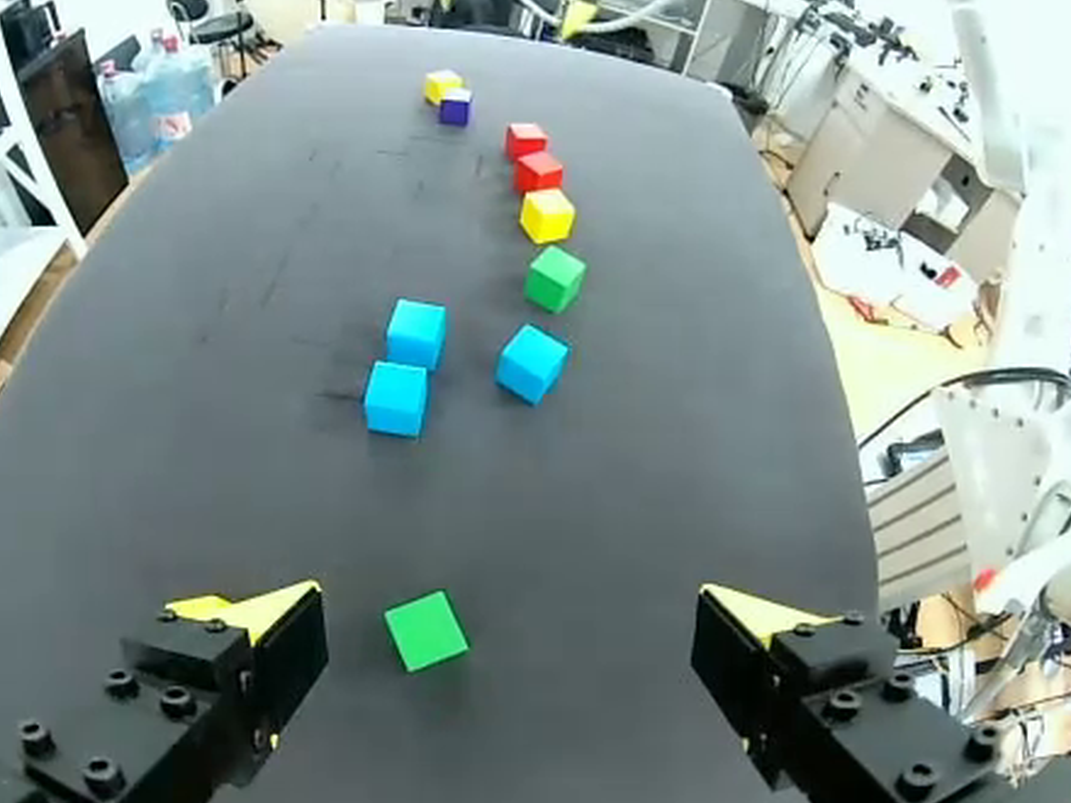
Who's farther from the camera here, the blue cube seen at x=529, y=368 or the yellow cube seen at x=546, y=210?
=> The yellow cube is deeper.
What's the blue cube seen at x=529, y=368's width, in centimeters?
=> About 3.5 centimeters.
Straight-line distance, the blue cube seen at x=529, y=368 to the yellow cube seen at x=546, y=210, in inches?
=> Roughly 6.0 inches in a straight line.
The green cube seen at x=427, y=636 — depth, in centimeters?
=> I'd say 21.7 centimeters.
